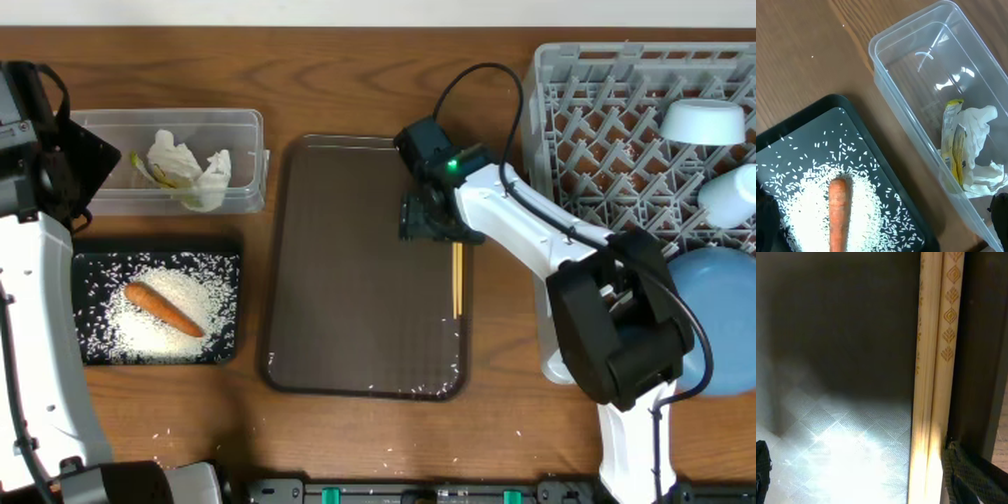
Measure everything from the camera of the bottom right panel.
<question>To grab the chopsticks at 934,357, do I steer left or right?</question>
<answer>Right</answer>
